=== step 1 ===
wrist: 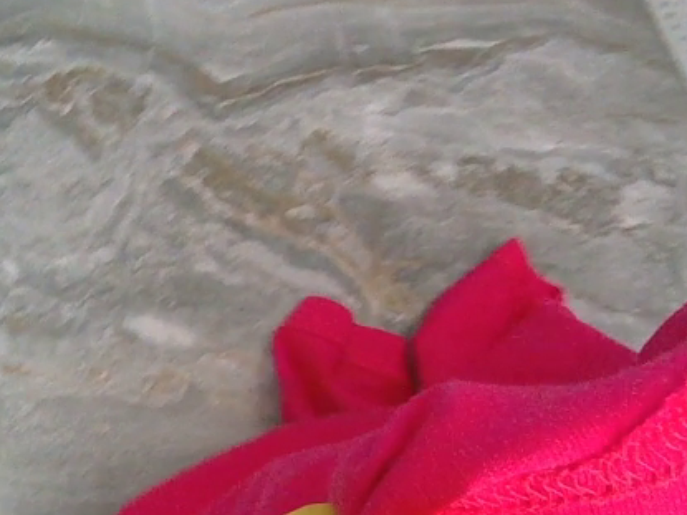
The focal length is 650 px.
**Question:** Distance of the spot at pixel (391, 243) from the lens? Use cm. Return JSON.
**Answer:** {"result_cm": 35.6}

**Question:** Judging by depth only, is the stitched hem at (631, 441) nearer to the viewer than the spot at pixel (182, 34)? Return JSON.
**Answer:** {"result": true}

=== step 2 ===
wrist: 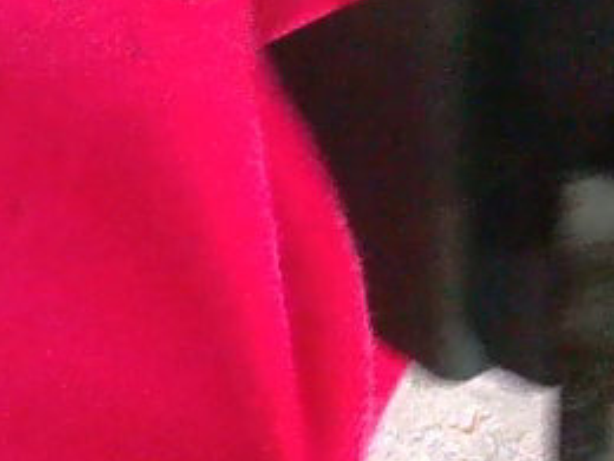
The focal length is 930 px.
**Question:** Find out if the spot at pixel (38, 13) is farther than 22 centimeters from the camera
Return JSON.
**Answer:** {"result": false}

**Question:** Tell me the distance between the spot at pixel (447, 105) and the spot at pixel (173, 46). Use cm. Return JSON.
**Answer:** {"result_cm": 4.9}

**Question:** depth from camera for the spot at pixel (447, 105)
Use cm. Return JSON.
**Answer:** {"result_cm": 11.8}

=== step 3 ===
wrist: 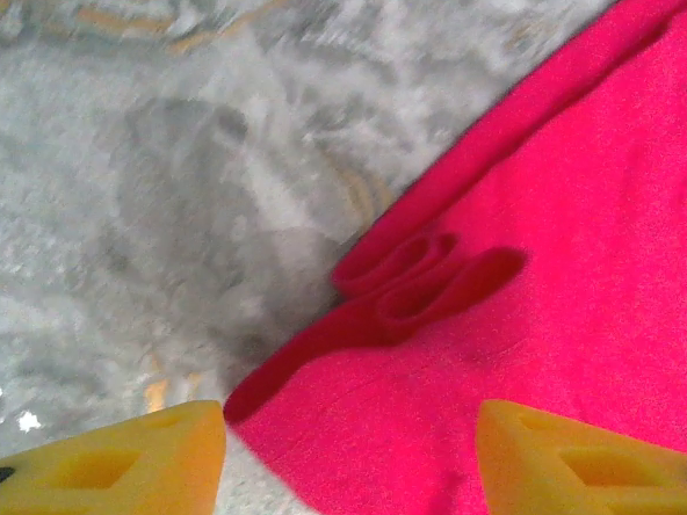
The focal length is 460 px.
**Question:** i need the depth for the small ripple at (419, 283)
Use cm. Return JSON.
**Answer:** {"result_cm": 11.0}

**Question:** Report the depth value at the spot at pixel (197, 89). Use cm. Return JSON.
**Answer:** {"result_cm": 10.4}

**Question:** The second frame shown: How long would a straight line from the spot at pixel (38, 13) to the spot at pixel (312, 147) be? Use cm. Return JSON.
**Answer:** {"result_cm": 5.4}

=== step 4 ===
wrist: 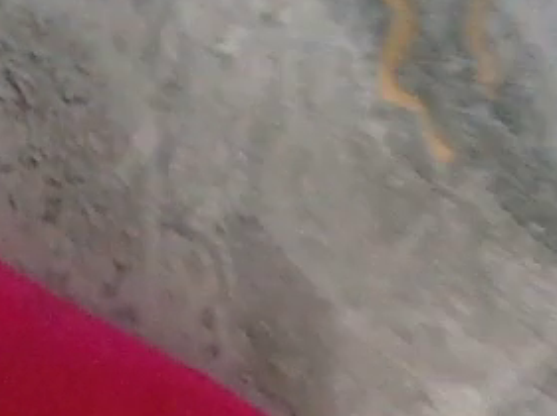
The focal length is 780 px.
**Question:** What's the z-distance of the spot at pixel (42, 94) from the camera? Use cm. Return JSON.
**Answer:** {"result_cm": 7.9}

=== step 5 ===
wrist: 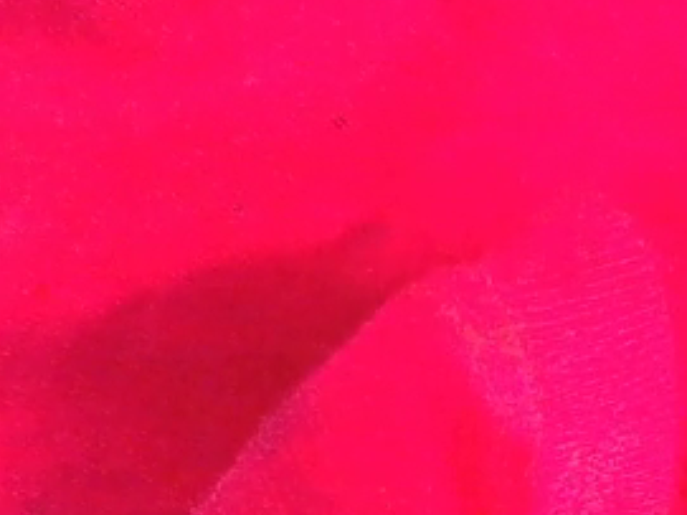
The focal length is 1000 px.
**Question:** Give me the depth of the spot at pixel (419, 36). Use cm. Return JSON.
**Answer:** {"result_cm": 11.9}

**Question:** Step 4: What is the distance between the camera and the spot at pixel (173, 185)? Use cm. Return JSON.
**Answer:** {"result_cm": 8.5}

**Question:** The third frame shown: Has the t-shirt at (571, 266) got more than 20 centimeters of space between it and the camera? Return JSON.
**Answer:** {"result": false}

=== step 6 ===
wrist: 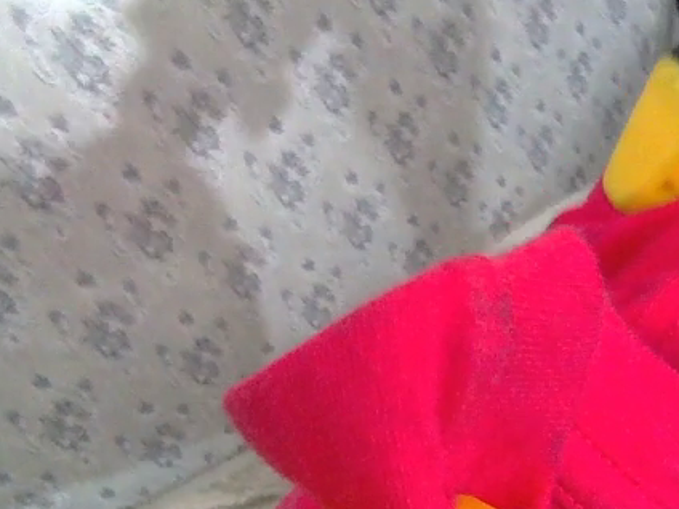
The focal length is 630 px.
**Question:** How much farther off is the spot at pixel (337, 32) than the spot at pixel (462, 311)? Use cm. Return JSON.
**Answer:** {"result_cm": 43.8}

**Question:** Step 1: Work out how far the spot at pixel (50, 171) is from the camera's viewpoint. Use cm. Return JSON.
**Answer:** {"result_cm": 30.7}

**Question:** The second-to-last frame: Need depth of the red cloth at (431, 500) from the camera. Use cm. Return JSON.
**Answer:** {"result_cm": 6.7}

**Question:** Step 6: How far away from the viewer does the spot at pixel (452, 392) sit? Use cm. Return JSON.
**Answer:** {"result_cm": 7.2}

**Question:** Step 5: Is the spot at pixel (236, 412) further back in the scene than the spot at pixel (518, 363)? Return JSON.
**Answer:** {"result": true}

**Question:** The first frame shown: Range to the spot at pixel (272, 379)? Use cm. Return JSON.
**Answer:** {"result_cm": 31.0}

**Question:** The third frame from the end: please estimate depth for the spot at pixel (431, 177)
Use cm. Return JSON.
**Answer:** {"result_cm": 9.4}

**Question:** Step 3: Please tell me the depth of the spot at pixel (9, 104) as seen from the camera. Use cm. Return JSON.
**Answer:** {"result_cm": 9.3}

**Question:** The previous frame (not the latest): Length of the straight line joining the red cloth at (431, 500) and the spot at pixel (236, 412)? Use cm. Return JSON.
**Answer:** {"result_cm": 4.3}

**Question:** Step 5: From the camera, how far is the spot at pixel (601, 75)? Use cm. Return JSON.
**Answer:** {"result_cm": 12.3}

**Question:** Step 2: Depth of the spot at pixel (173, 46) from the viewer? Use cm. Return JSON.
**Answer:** {"result_cm": 14.5}

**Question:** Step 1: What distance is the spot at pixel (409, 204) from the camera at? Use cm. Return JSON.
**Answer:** {"result_cm": 36.9}

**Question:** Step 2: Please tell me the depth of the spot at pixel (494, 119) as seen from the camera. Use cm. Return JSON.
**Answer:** {"result_cm": 12.0}

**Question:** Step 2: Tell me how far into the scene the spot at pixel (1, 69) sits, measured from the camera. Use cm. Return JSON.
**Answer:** {"result_cm": 16.5}

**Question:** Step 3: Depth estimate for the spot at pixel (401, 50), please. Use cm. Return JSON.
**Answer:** {"result_cm": 11.7}

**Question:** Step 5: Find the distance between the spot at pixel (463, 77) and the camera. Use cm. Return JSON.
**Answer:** {"result_cm": 11.9}

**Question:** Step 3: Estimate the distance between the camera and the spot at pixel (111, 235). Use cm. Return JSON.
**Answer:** {"result_cm": 10.5}

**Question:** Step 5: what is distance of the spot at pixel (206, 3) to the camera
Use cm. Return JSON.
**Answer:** {"result_cm": 11.3}

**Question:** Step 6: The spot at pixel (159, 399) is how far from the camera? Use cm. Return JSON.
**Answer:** {"result_cm": 54.5}

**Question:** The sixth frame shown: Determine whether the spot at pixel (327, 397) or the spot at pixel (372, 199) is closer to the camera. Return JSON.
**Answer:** {"result": "spot at pixel (327, 397)"}

